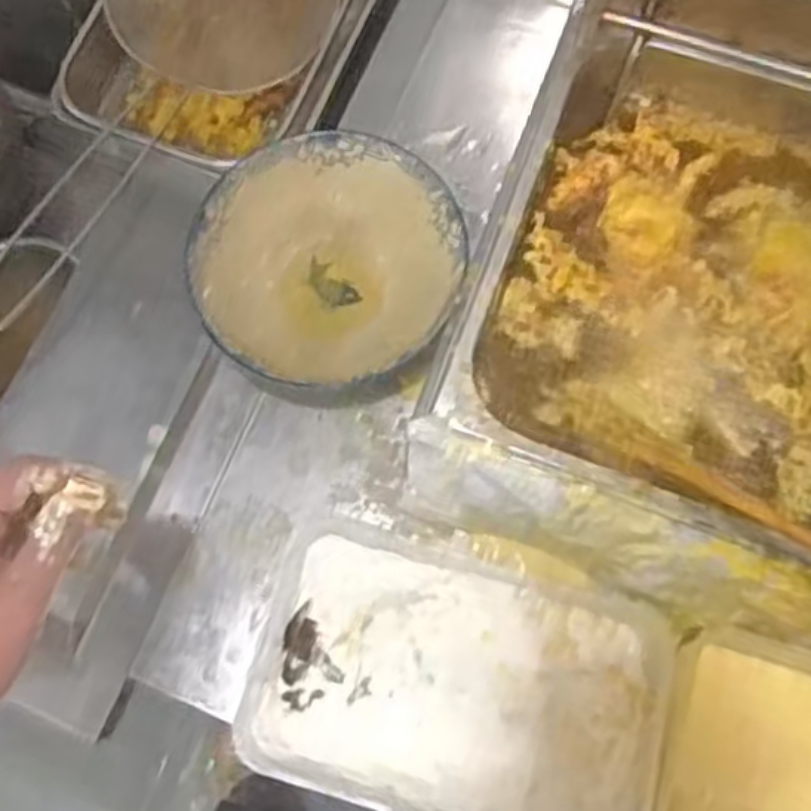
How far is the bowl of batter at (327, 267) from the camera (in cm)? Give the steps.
Edge pixels: (186, 262), (468, 262)
Physical span ≈ 21.5 cm
Apparent span = 468 - 186 = 282 px
Focal length ≈ 940 px
Distance from the camera = focal length · physical span / apparent span = 940 · 21.5 / 282 = 71.7 cm
